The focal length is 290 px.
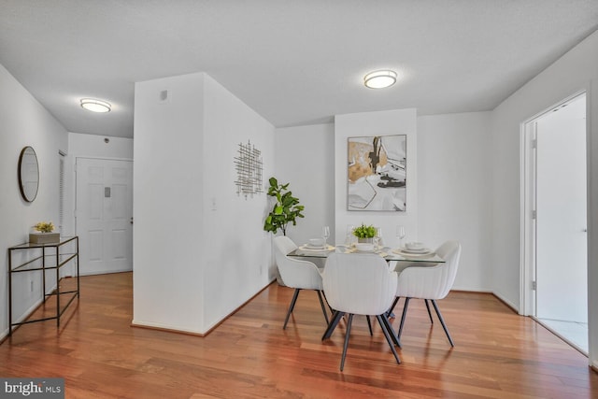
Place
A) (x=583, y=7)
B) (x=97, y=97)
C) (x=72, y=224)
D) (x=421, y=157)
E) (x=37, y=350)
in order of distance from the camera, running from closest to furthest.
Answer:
1. (x=583, y=7)
2. (x=37, y=350)
3. (x=97, y=97)
4. (x=421, y=157)
5. (x=72, y=224)

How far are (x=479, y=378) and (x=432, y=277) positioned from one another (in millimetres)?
750

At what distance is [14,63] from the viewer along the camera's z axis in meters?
2.59

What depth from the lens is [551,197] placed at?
3090 millimetres

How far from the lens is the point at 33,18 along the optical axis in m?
1.96

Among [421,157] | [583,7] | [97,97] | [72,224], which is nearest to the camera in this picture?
[583,7]

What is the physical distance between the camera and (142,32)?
2123mm

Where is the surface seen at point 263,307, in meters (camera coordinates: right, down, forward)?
(-0.42, 1.29, 3.49)

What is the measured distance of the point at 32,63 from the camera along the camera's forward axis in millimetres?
2588

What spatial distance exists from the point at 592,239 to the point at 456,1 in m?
2.01

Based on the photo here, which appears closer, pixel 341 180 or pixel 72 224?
pixel 341 180

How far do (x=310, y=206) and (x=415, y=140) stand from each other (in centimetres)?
183

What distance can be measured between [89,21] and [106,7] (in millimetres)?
250

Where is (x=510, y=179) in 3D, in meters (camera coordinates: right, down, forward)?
(2.52, -0.23, 3.49)

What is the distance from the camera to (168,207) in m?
2.87

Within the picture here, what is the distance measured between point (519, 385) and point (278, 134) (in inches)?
164

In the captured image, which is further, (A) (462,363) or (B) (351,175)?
(B) (351,175)

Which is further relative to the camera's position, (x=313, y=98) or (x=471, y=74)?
(x=313, y=98)

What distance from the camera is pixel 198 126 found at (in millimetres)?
2793

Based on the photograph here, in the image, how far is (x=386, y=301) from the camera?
2.19m

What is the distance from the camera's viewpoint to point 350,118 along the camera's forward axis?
163 inches

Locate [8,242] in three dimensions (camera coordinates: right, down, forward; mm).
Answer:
(-2790, 413, 2814)

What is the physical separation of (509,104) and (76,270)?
693 centimetres
